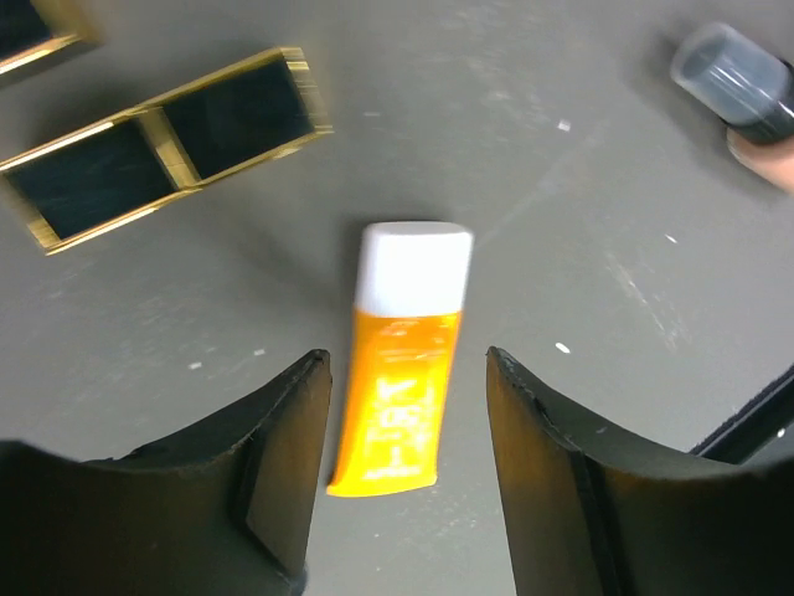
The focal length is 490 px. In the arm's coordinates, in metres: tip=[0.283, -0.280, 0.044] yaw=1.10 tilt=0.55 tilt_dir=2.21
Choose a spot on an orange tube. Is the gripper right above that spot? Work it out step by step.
Orange tube: at (401, 397)
Where the gripper would land: (394, 339)
Offset right in the picture ≈ 0.002 m
Offset up in the picture ≈ -0.024 m
Picture right, in the arm's axes = (cos(yaw), sin(yaw)) = (cos(1.10), sin(1.10)) = (0.454, 0.891)
Picture up, in the arm's axes = (-sin(yaw), cos(yaw)) = (-0.891, 0.454)
Move = offset right × picture right + offset up × picture up = 0.002 × (0.454, 0.891) + (-0.024) × (-0.891, 0.454) = (0.022, -0.009) m
Target = tip + move = (0.283, -0.280) + (0.022, -0.009) = (0.305, -0.289) m
Distance to move = √(0.022² + (-0.009)²) = 0.024 m
Lined up (within 0.02 m)? 0.024 ≥ 0.02, so no
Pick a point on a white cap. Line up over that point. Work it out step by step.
White cap: at (416, 263)
Where the gripper would land: (394, 339)
Offset right in the picture ≈ 0.007 m
Offset up in the picture ≈ 0.025 m
Picture right, in the arm's axes = (cos(yaw), sin(yaw)) = (cos(1.10), sin(1.10)) = (0.454, 0.891)
Picture up, in the arm's axes = (-sin(yaw), cos(yaw)) = (-0.891, 0.454)
Move = offset right × picture right + offset up × picture up = 0.007 × (0.454, 0.891) + 0.025 × (-0.891, 0.454) = (-0.019, 0.018) m
Target = tip + move = (0.283, -0.280) + (-0.019, 0.018) = (0.264, -0.262) m
Distance to move = √((-0.019)² + 0.018²) = 0.026 m
Already lined up (within 0.02 m)? 0.026 ≥ 0.02, so no
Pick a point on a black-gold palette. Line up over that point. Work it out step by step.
Black-gold palette: at (163, 149)
Where the gripper would land: (394, 339)
Offset right in the picture ≈ -0.058 m
Offset up in the picture ≈ 0.064 m
Picture right, in the arm's axes = (cos(yaw), sin(yaw)) = (cos(1.10), sin(1.10)) = (0.454, 0.891)
Picture up, in the arm's axes = (-sin(yaw), cos(yaw)) = (-0.891, 0.454)
Move = offset right × picture right + offset up × picture up = -0.058 × (0.454, 0.891) + 0.064 × (-0.891, 0.454) = (-0.083, -0.023) m
Target = tip + move = (0.283, -0.280) + (-0.083, -0.023) = (0.200, -0.303) m
Distance to move = √((-0.083)² + (-0.023)²) = 0.086 m
Already lined up (within 0.02 m)? 0.086 ≥ 0.02, so no
